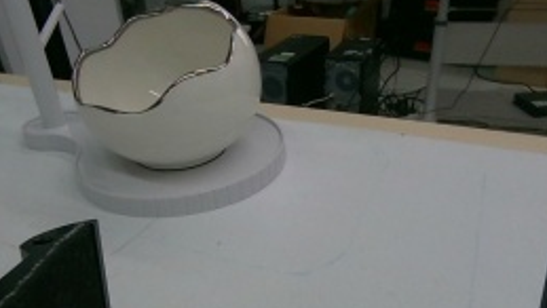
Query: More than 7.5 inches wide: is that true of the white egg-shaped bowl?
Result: No.
